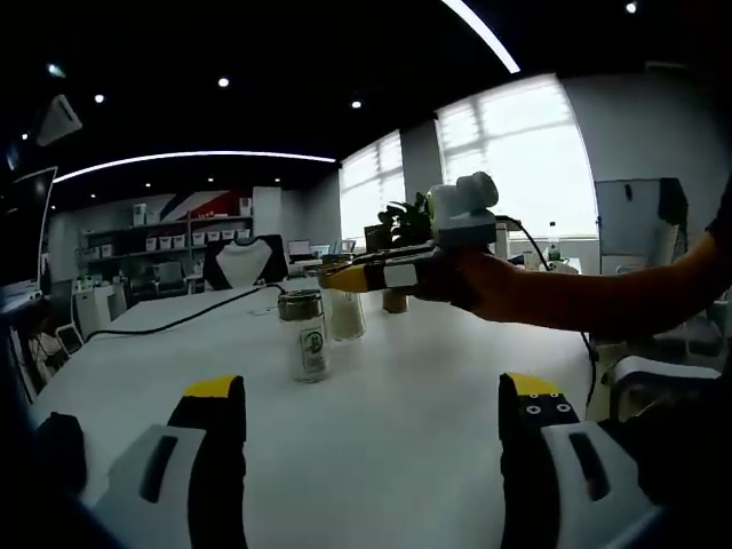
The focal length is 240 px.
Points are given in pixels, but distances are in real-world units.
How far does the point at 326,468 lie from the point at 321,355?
120 mm

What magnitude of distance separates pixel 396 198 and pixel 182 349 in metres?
3.341

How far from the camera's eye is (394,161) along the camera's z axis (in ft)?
10.735

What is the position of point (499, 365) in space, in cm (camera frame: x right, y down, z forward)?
(13.0, 9.6, 21.2)

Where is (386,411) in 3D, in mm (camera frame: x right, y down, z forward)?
(10, 109, 167)

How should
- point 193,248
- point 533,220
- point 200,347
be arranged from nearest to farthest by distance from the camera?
1. point 200,347
2. point 533,220
3. point 193,248

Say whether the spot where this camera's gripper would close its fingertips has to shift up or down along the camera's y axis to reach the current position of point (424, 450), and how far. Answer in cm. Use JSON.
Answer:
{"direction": "down", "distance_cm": 6.1}

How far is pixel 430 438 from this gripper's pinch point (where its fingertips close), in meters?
0.073

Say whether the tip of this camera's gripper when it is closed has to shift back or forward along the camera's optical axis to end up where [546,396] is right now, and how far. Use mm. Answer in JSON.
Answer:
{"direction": "back", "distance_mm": 53}

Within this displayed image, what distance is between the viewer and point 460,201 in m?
0.210

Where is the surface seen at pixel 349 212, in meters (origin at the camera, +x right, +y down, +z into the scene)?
(-0.442, -1.097, 4.249)

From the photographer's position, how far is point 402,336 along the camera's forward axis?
33.1 cm

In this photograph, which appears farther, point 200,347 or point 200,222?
point 200,222

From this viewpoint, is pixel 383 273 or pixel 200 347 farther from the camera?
pixel 200 347

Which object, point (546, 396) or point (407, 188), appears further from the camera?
point (407, 188)

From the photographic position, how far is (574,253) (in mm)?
1599

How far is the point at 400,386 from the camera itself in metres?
0.203

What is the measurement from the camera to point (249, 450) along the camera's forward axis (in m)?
0.114

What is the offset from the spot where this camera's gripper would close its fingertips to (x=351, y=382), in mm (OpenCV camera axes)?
(-19, 56, 92)

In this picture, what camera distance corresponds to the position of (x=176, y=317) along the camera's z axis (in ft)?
1.505

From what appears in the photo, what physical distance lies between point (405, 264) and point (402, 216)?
85.9cm

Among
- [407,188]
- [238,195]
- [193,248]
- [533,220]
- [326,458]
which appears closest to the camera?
[326,458]

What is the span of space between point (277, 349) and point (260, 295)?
20.25 inches

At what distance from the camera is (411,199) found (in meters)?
3.054

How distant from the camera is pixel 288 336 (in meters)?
0.212

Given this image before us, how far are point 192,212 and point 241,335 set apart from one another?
518.4 cm

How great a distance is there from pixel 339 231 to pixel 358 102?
2.564 metres
